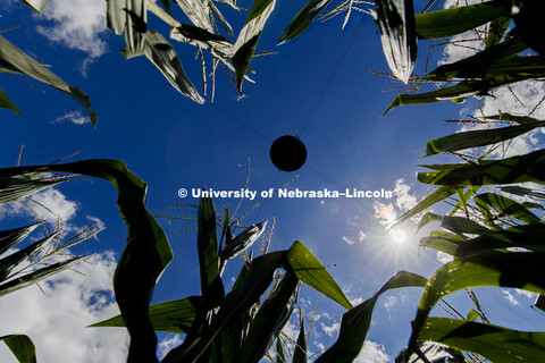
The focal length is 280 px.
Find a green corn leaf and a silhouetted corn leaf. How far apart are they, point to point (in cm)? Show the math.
Green corn leaf: at (209, 254), depth: about 93.9 cm
Silhouetted corn leaf: at (165, 315), depth: about 107.8 cm
Offset across the image: about 34.0 cm
Depth offset = 107.8 - 93.9 = 13.9 cm
Distance = sqrt(offset across the image^2 + depth offset^2) = sqrt(34.0^2 + 13.9^2) = 36.7 cm
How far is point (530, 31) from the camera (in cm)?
61.5
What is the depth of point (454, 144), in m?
1.10
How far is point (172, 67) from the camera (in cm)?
103.0
